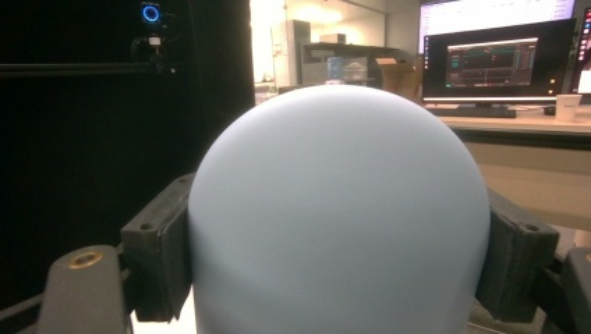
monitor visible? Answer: yes
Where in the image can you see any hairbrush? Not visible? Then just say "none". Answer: none
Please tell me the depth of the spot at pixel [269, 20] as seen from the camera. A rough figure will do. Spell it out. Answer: four hundred sixty-two centimetres
